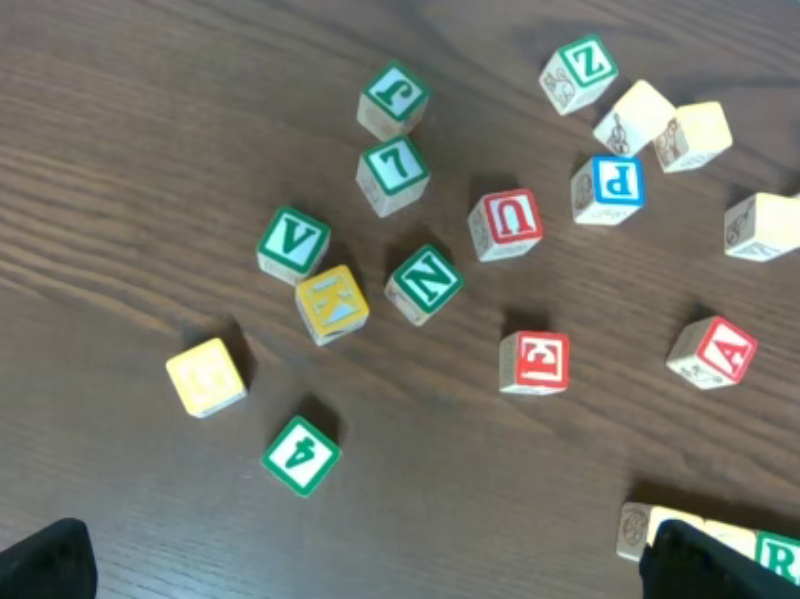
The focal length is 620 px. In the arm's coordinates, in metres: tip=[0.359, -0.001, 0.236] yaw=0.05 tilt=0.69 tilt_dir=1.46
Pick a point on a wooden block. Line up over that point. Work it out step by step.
Wooden block: pixel (640, 114)
Spot straight below the gripper: (303, 499)
Gap right in the picture ≈ 0.191 m
Gap up in the picture ≈ 0.224 m
Picture right, in the arm's axes = (cos(yaw), sin(yaw)) = (cos(0.05), sin(0.05)) = (0.999, 0.050)
Picture up, in the arm's axes = (-sin(yaw), cos(yaw)) = (-0.050, 0.999)
Move = gap right × picture right + gap up × picture up = 0.191 × (0.999, 0.050) + 0.224 × (-0.050, 0.999) = (0.180, 0.233) m
Target = tip + move = (0.359, -0.001) + (0.180, 0.233) = (0.539, 0.232) m
Distance to move = √(0.180² + 0.233²) = 0.294 m
Lined up to begin with (within 0.02 m)? 0.294 ≥ 0.02, so no
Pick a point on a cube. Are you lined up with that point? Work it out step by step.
Cube: pixel (392, 169)
Spot straight below the gripper: (303, 499)
Gap right in the picture ≈ 0.042 m
Gap up in the picture ≈ 0.178 m
Picture right, in the arm's axes = (cos(yaw), sin(yaw)) = (cos(0.05), sin(0.05)) = (0.999, 0.050)
Picture up, in the arm's axes = (-sin(yaw), cos(yaw)) = (-0.050, 0.999)
Move = gap right × picture right + gap up × picture up = 0.042 × (0.999, 0.050) + 0.178 × (-0.050, 0.999) = (0.033, 0.180) m
Target = tip + move = (0.359, -0.001) + (0.033, 0.180) = (0.392, 0.179) m
Distance to move = √(0.033² + 0.180²) = 0.183 m
Lined up (within 0.02 m)? 0.183 ≥ 0.02, so no
